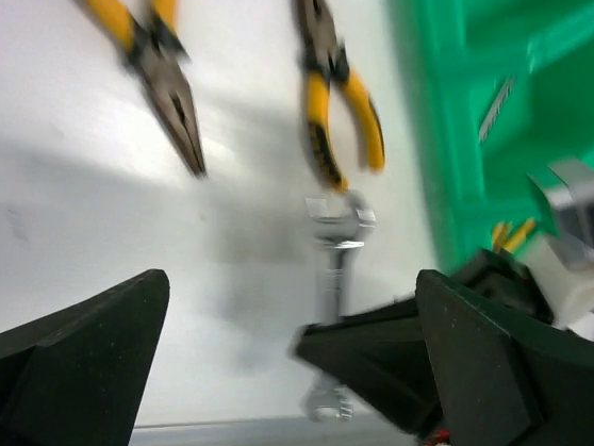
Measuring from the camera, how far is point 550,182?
0.606ft

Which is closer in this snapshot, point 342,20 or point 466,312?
point 466,312

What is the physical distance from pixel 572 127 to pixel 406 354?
1.051 feet

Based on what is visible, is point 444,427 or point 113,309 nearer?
point 113,309

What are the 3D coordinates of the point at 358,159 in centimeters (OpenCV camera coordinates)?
(4.7, -4.9, 31.8)

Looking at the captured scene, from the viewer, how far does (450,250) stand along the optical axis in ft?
1.28

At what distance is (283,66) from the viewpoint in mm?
268

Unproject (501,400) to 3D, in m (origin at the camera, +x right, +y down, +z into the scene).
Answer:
(0.042, 0.037, 0.083)

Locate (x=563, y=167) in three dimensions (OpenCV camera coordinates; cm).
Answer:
(12.6, -2.6, 19.2)

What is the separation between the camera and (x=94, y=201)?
22.8 cm

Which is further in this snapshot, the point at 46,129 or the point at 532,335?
the point at 46,129

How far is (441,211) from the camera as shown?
38.6 centimetres

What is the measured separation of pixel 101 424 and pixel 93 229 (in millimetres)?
150

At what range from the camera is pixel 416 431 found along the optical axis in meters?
0.22

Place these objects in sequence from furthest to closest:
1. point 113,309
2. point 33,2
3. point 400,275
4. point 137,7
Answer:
point 400,275
point 137,7
point 33,2
point 113,309

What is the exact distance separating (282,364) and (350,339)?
0.389ft

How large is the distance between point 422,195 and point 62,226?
27.8 cm

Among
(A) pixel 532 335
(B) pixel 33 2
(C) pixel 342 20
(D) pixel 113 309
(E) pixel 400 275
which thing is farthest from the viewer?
(E) pixel 400 275

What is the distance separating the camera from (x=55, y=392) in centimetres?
8.4

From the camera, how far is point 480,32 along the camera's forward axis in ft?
1.08

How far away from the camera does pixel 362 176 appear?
0.33 meters

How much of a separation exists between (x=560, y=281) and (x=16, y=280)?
0.27m

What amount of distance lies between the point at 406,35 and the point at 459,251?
0.19 meters
